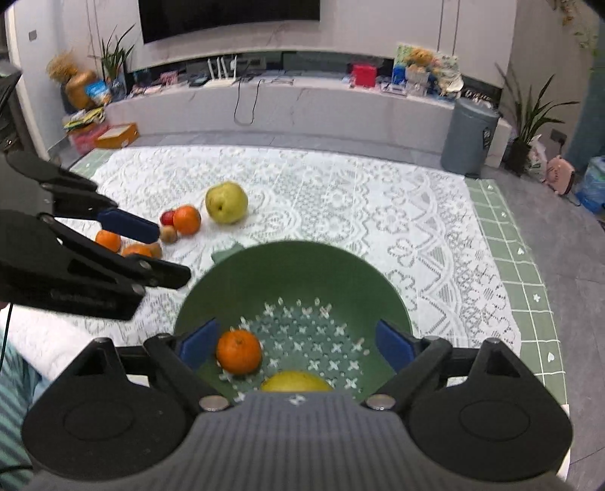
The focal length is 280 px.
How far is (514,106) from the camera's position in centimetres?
121.1

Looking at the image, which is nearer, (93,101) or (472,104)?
(472,104)

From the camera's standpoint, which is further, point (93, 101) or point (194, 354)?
point (93, 101)

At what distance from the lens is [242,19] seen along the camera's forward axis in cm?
122.7

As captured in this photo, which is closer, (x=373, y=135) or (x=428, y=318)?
(x=428, y=318)

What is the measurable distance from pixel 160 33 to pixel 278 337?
2.08 metres

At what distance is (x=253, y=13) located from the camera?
46.87 inches

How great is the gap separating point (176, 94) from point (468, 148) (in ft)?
5.74

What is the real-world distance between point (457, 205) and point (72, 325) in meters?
0.66

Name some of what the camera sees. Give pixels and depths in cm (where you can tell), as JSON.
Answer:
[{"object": "yellow-green pear", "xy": [226, 201], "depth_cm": 38.7}, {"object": "yellow fruit", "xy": [297, 382], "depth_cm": 21.4}, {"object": "white lace tablecloth", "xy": [340, 211]}, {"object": "green perforated plastic colander", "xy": [295, 279], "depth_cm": 30.6}, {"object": "long cluttered shelf", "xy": [287, 94], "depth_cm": 142.1}]

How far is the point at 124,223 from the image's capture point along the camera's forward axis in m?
0.18

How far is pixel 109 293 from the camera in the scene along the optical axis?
103 mm

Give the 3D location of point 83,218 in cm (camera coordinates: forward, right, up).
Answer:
(15.4, -14.9, 2.5)

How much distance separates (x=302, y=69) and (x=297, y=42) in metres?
0.21

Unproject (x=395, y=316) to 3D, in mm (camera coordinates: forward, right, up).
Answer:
(239, 87, -56)

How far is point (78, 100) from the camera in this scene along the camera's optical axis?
5.011 ft

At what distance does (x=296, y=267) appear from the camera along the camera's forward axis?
297 mm

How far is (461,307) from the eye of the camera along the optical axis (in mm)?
320
